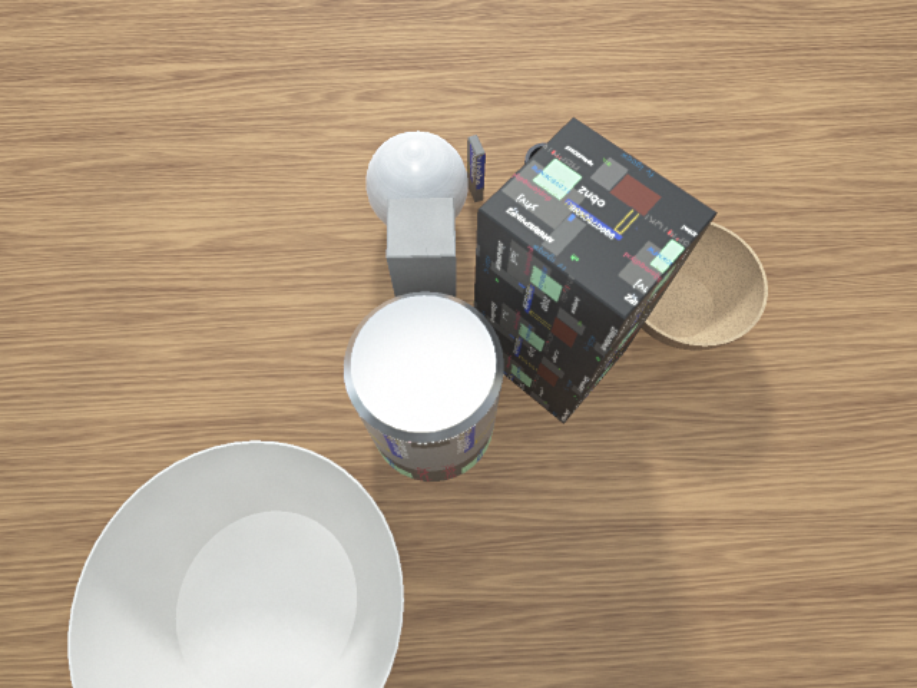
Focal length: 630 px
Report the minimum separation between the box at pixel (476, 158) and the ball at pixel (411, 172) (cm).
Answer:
0.6 cm
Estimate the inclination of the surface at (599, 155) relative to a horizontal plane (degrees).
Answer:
0 degrees
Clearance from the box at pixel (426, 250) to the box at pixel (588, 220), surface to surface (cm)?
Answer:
1.4 cm
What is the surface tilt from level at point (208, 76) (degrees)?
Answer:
0 degrees
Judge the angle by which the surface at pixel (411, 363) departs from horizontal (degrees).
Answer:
0 degrees
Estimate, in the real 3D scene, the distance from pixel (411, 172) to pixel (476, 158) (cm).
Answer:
4.7 cm
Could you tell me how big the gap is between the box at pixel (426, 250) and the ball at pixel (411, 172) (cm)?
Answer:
2.5 cm
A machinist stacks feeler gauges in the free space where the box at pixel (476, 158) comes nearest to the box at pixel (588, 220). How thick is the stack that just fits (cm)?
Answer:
7.4 cm
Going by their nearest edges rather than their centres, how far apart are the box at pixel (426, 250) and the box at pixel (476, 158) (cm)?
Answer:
6.7 cm
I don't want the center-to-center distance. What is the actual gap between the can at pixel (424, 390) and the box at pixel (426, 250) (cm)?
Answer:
2.1 cm
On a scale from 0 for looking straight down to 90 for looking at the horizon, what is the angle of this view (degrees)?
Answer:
22 degrees
